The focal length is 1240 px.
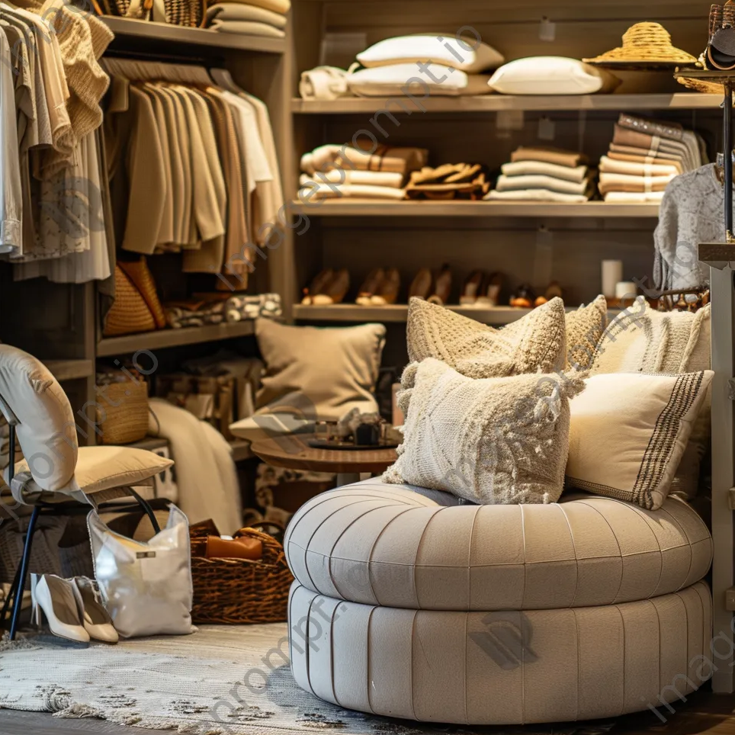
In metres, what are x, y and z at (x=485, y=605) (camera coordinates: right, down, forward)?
(0.26, 0.52, 2.73)

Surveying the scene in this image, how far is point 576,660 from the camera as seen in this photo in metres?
2.73

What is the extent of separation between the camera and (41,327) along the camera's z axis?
438 cm

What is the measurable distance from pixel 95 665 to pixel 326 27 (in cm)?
325

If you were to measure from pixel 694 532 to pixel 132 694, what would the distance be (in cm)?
144

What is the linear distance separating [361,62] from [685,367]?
7.94ft

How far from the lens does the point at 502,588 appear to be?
2716 millimetres

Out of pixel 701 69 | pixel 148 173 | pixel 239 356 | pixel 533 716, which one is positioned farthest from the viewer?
pixel 239 356

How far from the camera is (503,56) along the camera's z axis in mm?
5290

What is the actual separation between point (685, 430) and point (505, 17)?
282cm

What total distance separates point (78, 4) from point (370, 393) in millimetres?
1878

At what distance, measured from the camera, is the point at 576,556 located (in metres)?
2.73

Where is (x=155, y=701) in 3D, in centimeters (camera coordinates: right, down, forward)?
(-52, 81, 301)

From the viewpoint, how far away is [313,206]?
521 centimetres

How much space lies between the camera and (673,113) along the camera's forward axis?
16.5 ft

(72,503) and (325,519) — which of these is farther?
(72,503)

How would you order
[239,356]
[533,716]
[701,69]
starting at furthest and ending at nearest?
[239,356] → [701,69] → [533,716]

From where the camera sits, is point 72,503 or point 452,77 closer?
point 72,503

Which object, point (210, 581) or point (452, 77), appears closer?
point (210, 581)

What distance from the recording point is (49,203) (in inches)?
157

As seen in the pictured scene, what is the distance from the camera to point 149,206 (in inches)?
180

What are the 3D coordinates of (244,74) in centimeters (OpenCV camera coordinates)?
(-52, -125, 528)

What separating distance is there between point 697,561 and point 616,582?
0.31 m
